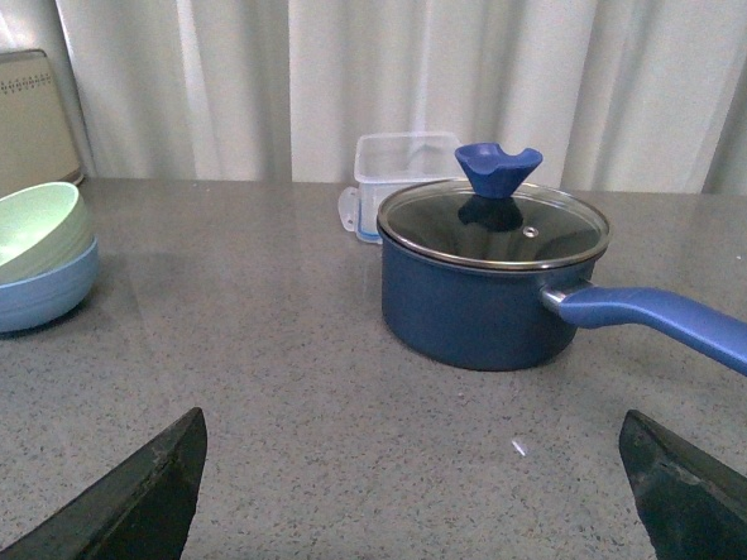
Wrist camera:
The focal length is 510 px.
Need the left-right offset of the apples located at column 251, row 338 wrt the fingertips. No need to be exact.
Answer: no apples visible
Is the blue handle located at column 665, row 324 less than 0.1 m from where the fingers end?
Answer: no
